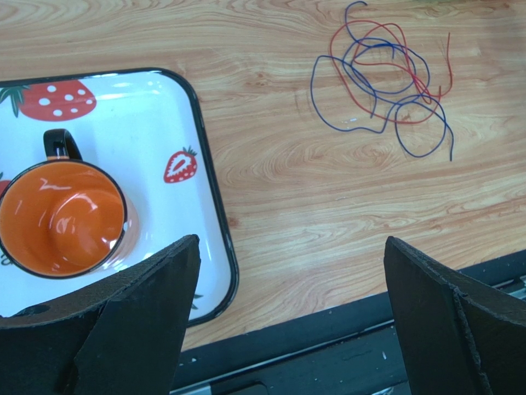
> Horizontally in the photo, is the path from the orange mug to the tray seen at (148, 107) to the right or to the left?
Right.
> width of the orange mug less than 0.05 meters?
Nope.
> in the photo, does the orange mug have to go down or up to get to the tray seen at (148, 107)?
Up.
